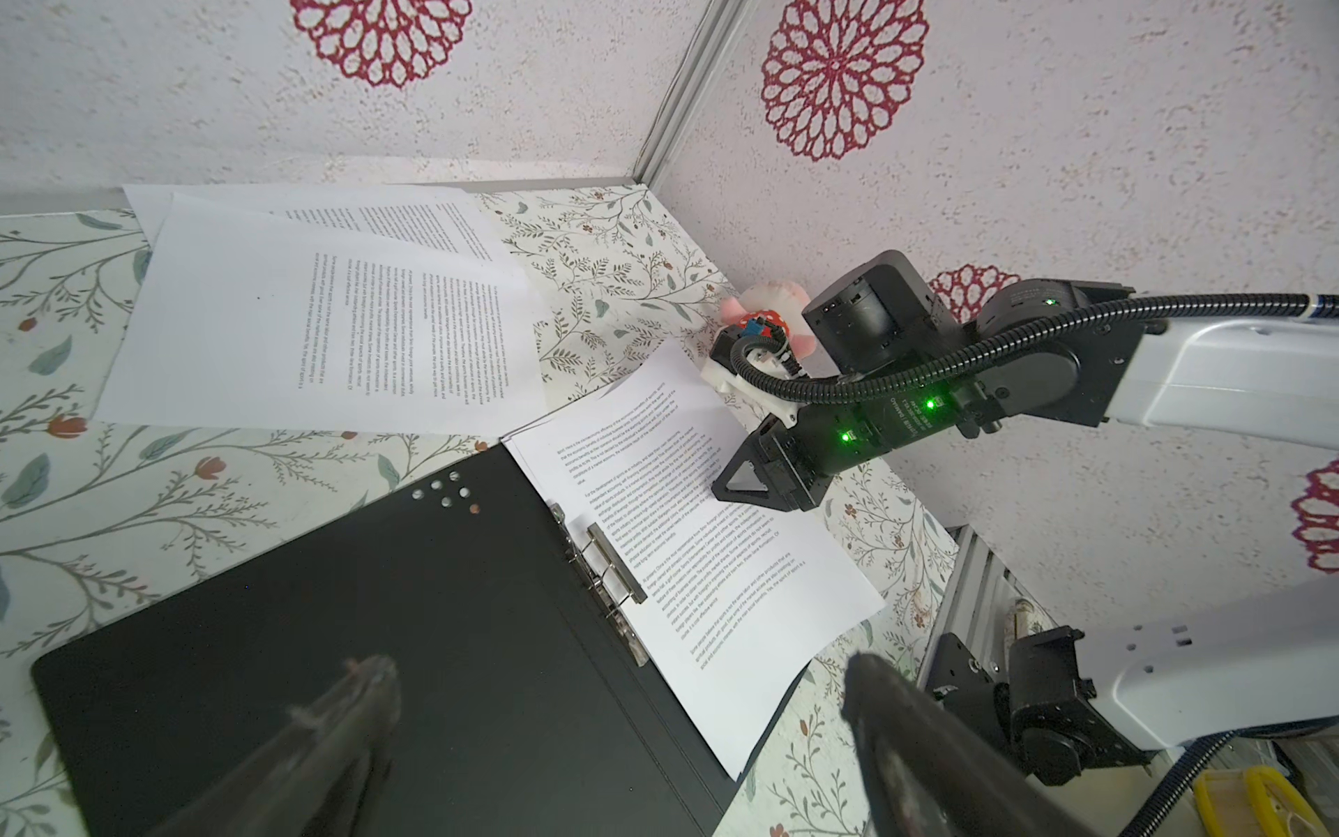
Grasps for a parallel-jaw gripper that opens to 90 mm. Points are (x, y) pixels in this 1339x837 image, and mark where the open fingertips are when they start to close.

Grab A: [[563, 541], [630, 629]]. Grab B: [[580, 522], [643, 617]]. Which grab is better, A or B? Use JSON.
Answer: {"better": "B", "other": "slips"}

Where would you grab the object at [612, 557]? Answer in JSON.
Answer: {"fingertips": [[575, 529], [644, 612]]}

